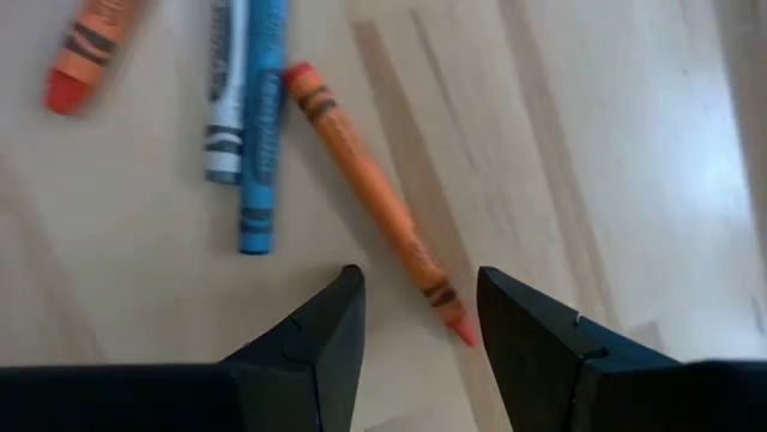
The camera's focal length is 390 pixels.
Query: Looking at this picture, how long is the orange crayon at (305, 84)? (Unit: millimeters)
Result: 94 millimeters
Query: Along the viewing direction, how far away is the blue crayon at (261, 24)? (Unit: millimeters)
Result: 94 millimeters
